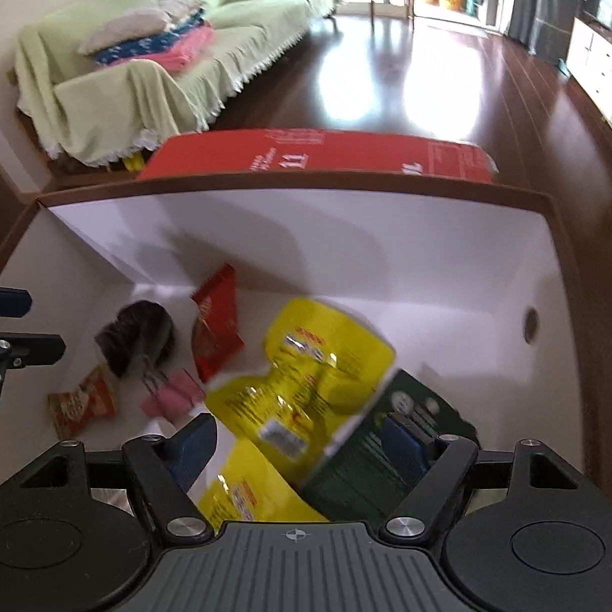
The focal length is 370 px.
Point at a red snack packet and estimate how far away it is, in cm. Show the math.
Location: (214, 341)
Endpoints: (194, 325), (236, 320)
Span in pixels = sqrt((236 - 194)**2 + (325 - 320)**2) = 42 px
Real span ~ 2.9 cm
Depth = focal length * real span / span in pixels = 370 * 2.9 / 42 = 25.5 cm
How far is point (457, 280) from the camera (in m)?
0.22
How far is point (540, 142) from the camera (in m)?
1.40
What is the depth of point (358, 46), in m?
2.10
